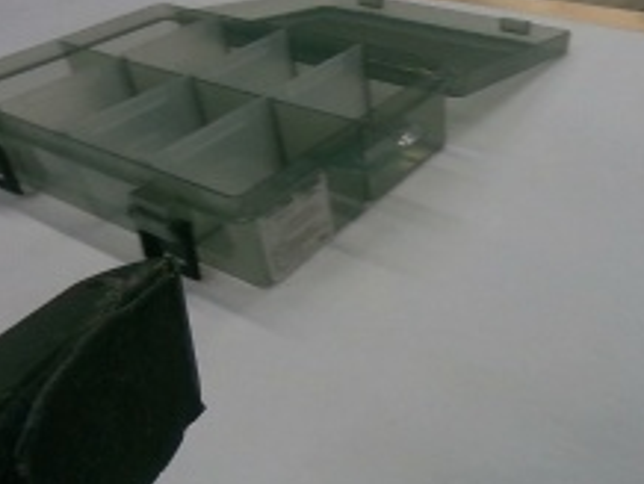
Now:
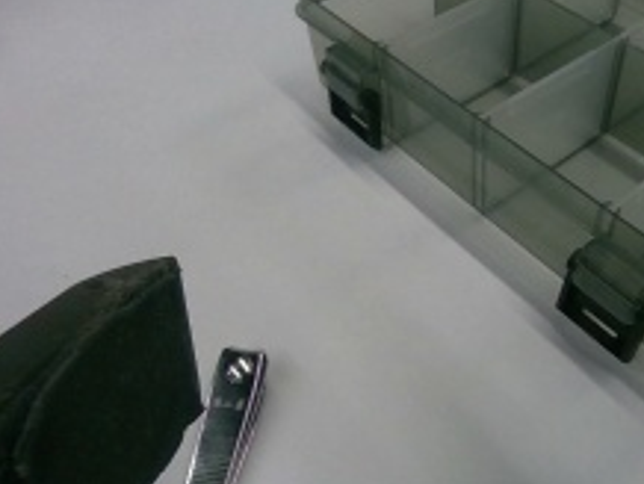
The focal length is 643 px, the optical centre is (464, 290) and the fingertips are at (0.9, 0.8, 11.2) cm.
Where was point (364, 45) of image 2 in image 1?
out of view
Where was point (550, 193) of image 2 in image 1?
[108, 168]
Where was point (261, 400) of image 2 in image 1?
out of view
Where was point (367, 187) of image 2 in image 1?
[8, 222]
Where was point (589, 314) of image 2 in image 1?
[168, 254]
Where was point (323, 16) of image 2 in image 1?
out of view
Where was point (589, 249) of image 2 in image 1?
[137, 197]
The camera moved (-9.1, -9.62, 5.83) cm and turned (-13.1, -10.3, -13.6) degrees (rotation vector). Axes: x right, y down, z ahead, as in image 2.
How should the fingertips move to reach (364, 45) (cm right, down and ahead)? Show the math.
Same point in image 1: out of view, so can't triangulate
Depth by eye: about 20.8 cm
Right of the camera = (x - centre x) * depth / focal length = (364 - 464) * 20.8 / 643 = -3.2 cm
Down from the camera = (y - centre y) * depth / focal length = (45 - 290) * 20.8 / 643 = -7.9 cm
Offset = (right, down, depth) - fingertips = (-3.2, -7.9, 20.8) - (0.9, 0.8, 11.2) = (-4.1, -8.7, 9.6) cm
Is that point where the fingertips would close? no
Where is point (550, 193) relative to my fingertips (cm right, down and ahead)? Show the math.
Same point in image 1: (108, 168)
Lens distortion: small
Without the rotation = (108, 168) rotated by (13.1, 10.3, 13.6) degrees = (278, -47)
Disparity in x = 278 - 550 = -272 px
Pixels from centre = 278 - 464 = -186 px
Depth = (focal length * move right - pixels from centre * move ahead) / disparity = (643 * (-9.1) - (-186) * 5.83) / (-272) = (-5851.3 - (-1084.38)) / (-272) = -4766.92 / (-272) = 17.5 cm
Right of the camera = (x - centre x) * depth / focal length = (550 - 464) * 17.5 / 643 = 2.3 cm
Down from the camera = (y - centre y) * depth / focal length = (193 - 290) * 17.5 / 643 = -2.6 cm
Offset = (right, down, depth) - fingertips = (2.3, -2.6, 17.5) - (0.9, 0.8, 11.2) = (1.4, -3.4, 6.3) cm
Is that point where the fingertips would close? no
